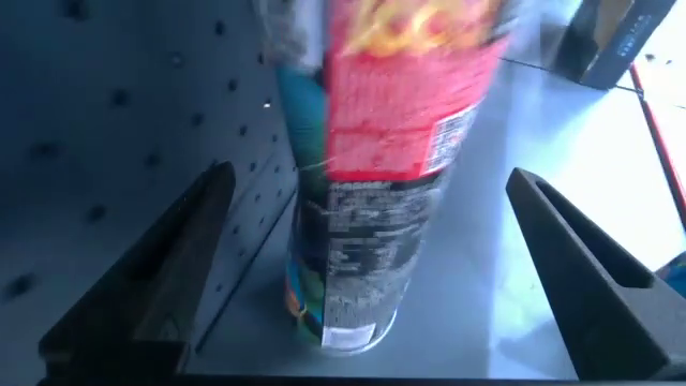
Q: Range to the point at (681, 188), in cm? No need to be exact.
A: It's roughly 30 cm from the lens.
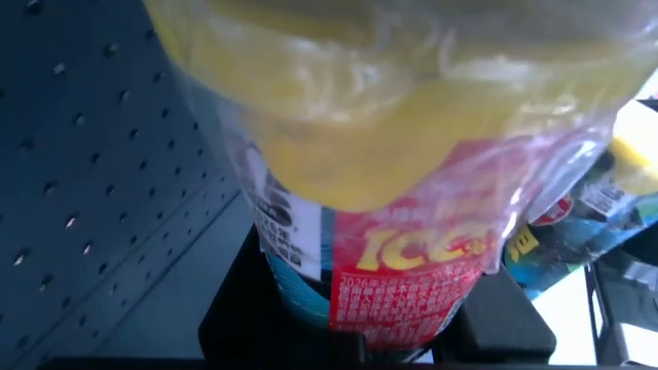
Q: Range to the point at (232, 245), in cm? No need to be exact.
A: It's roughly 31 cm from the lens.
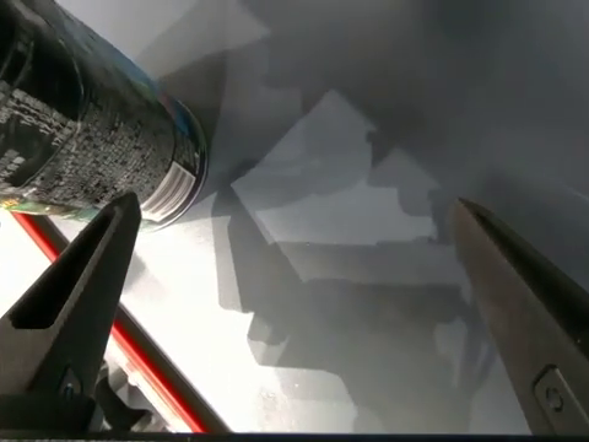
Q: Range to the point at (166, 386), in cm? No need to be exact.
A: It's roughly 18 cm from the lens.
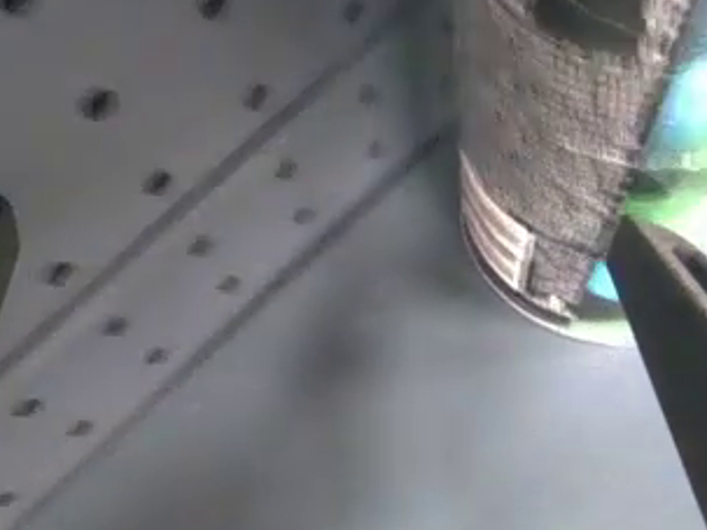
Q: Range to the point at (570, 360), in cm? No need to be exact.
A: It's roughly 18 cm from the lens.
